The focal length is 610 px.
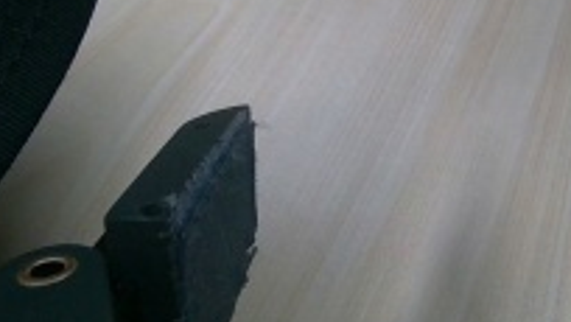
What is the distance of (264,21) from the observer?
23.2 centimetres

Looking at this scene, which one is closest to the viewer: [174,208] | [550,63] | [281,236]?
[174,208]

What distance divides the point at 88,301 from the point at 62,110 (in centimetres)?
16.4

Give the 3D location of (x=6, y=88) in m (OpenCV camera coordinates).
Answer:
(-0.041, -0.011, 0.098)

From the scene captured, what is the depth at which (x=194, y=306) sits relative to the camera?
7.9 centimetres

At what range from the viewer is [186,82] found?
0.719 feet

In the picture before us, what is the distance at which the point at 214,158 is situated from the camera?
0.286ft

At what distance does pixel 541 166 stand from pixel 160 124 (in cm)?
12.4

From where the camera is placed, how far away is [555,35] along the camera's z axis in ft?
0.694

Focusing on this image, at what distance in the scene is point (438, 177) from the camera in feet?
0.606

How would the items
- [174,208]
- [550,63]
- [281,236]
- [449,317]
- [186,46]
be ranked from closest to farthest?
[174,208]
[449,317]
[281,236]
[550,63]
[186,46]

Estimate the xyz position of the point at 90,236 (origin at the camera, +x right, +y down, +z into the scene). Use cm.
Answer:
(-5.5, 2.1, 18.9)

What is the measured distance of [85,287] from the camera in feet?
0.224

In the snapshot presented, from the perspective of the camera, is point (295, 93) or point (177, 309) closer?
point (177, 309)

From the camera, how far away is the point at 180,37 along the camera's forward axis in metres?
0.232

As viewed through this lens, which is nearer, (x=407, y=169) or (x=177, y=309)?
(x=177, y=309)

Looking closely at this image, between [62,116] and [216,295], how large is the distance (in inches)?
5.83

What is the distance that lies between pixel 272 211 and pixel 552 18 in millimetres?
129

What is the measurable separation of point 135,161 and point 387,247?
85 millimetres

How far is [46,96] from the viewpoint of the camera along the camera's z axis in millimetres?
100

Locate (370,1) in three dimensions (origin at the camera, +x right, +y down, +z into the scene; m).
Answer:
(0.034, -0.063, 0.232)

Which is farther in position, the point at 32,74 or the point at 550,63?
the point at 550,63

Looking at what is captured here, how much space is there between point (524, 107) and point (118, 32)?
151mm
